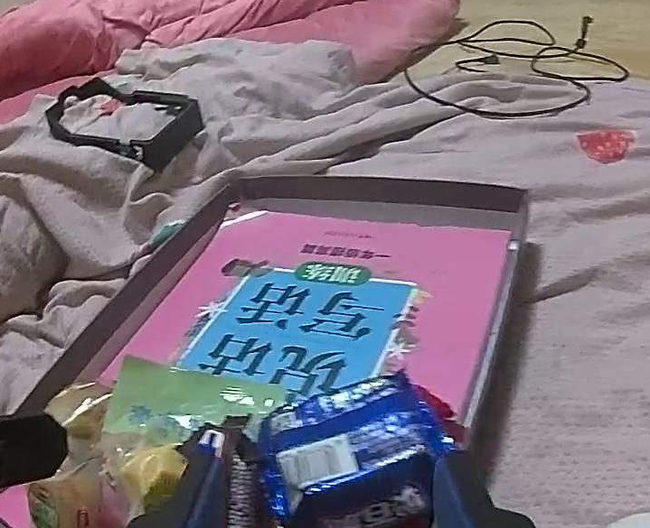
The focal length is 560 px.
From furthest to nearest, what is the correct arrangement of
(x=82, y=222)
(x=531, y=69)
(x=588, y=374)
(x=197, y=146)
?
(x=531, y=69) > (x=197, y=146) > (x=82, y=222) > (x=588, y=374)

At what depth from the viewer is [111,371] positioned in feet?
1.03

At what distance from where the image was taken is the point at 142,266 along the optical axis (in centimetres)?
35.1

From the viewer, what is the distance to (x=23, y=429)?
12.3 centimetres

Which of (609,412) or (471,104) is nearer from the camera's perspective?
(609,412)

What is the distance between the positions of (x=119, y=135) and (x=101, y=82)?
10.2cm

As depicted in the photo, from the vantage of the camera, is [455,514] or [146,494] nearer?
[455,514]

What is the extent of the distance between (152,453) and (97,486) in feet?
0.13

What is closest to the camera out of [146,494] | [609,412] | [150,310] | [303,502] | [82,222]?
[303,502]

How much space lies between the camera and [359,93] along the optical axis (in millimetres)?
595

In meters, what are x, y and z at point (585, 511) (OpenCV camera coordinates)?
(0.102, 0.095, 0.184)

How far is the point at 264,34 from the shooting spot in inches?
31.27

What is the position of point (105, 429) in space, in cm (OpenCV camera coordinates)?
(-9.6, 7.0, 21.9)

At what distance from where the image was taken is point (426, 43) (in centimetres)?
84.0

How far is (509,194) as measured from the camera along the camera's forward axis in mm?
339

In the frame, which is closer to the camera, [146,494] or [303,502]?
[303,502]

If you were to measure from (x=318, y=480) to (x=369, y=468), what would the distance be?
0.056 ft

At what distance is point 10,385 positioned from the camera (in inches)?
13.13

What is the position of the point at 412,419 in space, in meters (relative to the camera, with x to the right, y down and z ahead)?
(0.031, 0.054, 0.187)

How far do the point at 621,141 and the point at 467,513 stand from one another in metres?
0.45

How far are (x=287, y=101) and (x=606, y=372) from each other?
44.5 cm

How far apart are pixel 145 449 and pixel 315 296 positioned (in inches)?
6.06

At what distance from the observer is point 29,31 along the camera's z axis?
2.339ft
